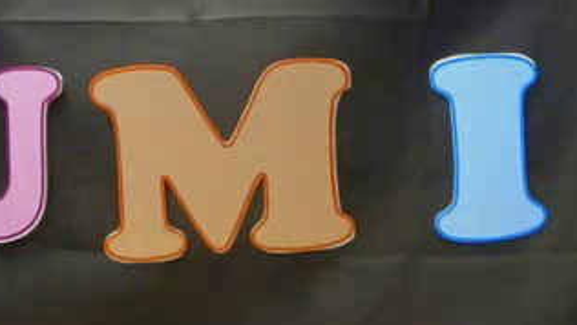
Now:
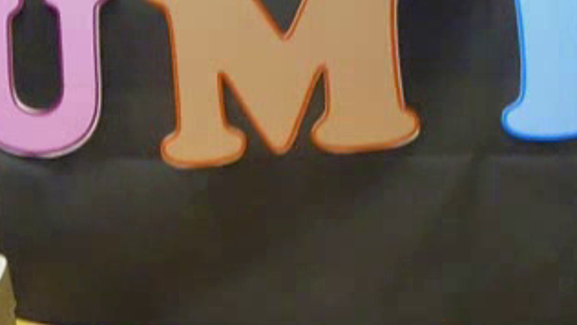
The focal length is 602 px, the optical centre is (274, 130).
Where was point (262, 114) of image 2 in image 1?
[202, 216]
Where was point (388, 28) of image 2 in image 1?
[327, 138]
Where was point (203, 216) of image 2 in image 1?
[145, 307]
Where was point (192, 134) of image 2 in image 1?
[135, 232]
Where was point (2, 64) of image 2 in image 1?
out of view
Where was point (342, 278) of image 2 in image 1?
out of view
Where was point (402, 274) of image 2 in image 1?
out of view
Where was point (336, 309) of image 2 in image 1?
out of view
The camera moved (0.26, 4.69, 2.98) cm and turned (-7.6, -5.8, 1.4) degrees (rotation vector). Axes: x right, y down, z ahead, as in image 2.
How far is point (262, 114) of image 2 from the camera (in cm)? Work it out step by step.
Match in image 1: (202, 216)
Lens distortion: too large to triangulate
Estimated depth ≈ 77.1 cm
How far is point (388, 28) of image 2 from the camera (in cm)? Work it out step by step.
Match in image 1: (327, 138)
Lens distortion: too large to triangulate
Estimated depth ≈ 73.1 cm
